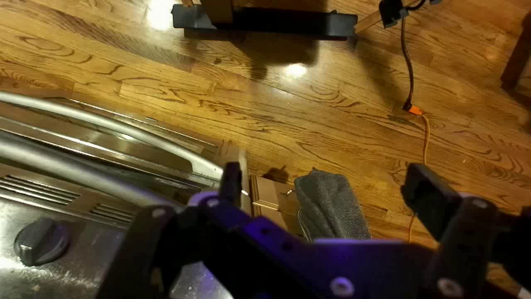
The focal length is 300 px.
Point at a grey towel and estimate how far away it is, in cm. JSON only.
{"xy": [330, 215], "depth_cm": 65.9}
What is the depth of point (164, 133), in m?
1.136
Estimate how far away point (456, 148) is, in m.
1.331
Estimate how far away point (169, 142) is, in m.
0.752
